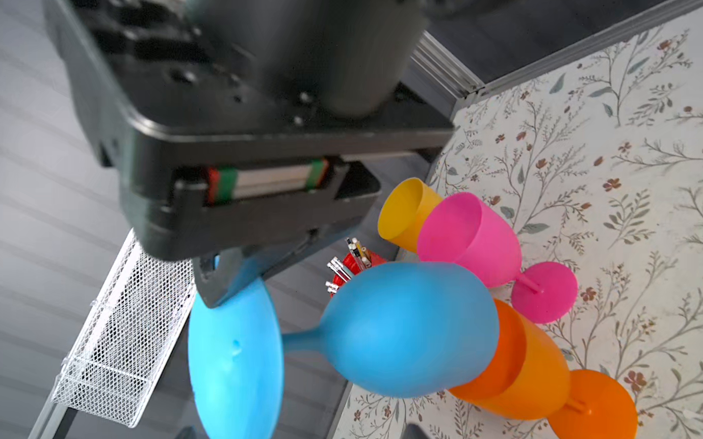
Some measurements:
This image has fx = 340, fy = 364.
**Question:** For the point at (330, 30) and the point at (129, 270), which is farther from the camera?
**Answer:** the point at (129, 270)

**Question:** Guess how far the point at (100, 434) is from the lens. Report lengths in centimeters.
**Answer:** 46.8 cm

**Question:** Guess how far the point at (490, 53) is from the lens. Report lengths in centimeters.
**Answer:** 75.3 cm

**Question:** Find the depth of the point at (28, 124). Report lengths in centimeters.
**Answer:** 43.9 cm

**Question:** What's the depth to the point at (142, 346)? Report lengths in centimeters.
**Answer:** 41.0 cm

